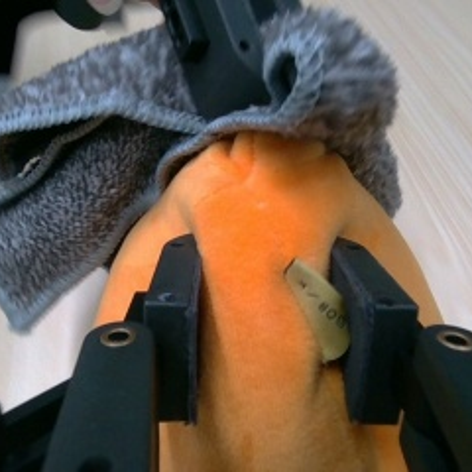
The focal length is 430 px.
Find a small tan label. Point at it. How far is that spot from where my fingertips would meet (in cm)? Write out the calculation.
Where the fingertips would meet: at (251, 260), depth ≈ 11.2 cm
Small tan label: at (317, 307), depth ≈ 8.0 cm
Ahead = object depth − fingertip depth = 8.0 − 11.2 = -3.2 cm
Right of the fingertips ≈ 1.0 cm
Down from the fingertips ≈ 0.7 cm
Total distance = √(ahead² + right² + down²) = √((-3.2)² + 1.0² + 0.7²) = 3.4 cm
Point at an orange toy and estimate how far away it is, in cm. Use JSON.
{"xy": [248, 376], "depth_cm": 7.6}
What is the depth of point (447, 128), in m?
0.299
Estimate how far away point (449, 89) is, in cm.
32.7
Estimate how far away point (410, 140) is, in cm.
29.3
